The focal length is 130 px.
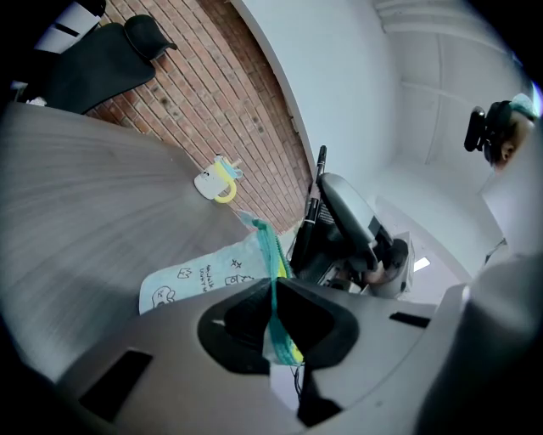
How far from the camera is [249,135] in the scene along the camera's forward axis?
0.729 metres

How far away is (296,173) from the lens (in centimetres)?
108.1

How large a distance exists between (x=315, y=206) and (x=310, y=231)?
0.082 feet

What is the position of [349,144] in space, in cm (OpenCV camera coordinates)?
(70.5, -64.6, 96.8)

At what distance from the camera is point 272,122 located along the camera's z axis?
0.737 metres

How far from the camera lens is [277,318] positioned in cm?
9.6

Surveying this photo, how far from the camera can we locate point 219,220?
495mm

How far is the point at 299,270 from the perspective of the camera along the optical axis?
0.441 feet

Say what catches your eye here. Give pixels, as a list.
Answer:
- pen (320, 166)
- pencil pouch (204, 276)

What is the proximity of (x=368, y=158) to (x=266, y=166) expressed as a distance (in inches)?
48.78

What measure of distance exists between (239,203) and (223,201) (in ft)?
1.602

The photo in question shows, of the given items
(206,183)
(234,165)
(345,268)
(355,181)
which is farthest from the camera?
(355,181)

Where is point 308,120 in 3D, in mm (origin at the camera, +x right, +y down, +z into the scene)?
(232, -615, 692)

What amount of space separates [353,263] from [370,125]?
1.519 metres

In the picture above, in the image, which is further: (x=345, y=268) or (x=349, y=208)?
(x=345, y=268)

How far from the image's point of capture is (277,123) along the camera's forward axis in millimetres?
750

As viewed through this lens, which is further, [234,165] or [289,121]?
[289,121]

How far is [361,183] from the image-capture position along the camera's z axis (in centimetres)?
145.8
